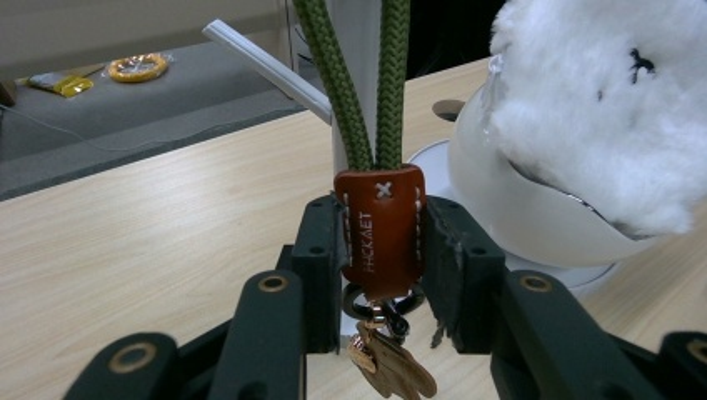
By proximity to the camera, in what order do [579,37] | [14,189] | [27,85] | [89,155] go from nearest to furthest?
[579,37] < [14,189] < [89,155] < [27,85]

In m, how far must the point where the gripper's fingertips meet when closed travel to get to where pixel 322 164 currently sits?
0.221

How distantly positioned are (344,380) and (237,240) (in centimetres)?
12.5

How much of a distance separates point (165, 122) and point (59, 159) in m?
0.409

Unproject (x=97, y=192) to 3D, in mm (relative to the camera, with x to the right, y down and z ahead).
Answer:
(-212, -6, 298)

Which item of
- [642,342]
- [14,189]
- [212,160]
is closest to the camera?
[642,342]

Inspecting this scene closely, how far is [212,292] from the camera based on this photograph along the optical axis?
232 mm

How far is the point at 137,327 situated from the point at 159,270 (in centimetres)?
4.1

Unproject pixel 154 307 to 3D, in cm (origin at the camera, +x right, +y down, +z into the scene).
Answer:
(-12.4, 6.7, 22.3)

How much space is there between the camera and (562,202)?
0.173 metres

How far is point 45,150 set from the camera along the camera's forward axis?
140.4 cm

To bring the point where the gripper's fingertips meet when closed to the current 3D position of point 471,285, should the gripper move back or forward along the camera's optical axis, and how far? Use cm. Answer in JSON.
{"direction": "back", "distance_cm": 4.0}

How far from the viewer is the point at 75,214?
279mm

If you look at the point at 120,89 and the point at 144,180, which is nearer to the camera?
the point at 144,180

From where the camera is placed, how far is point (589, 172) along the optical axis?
0.567 feet

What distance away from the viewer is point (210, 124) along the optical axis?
5.182 ft

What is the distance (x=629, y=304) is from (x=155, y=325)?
297 mm

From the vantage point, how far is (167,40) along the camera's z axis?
124.0 centimetres

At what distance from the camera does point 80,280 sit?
0.236m

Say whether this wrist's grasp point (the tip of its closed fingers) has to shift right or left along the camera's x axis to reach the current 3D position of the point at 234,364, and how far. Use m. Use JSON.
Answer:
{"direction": "left", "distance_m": 0.027}

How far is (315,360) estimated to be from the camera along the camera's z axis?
203 mm

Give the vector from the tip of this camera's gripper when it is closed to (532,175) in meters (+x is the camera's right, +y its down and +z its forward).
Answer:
(0.077, -0.019, 0.061)

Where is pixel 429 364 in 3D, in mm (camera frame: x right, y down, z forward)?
(42, 92, 203)

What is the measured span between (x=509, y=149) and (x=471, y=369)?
0.403 ft

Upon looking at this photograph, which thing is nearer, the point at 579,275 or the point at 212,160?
the point at 579,275

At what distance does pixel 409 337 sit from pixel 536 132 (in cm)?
13.2
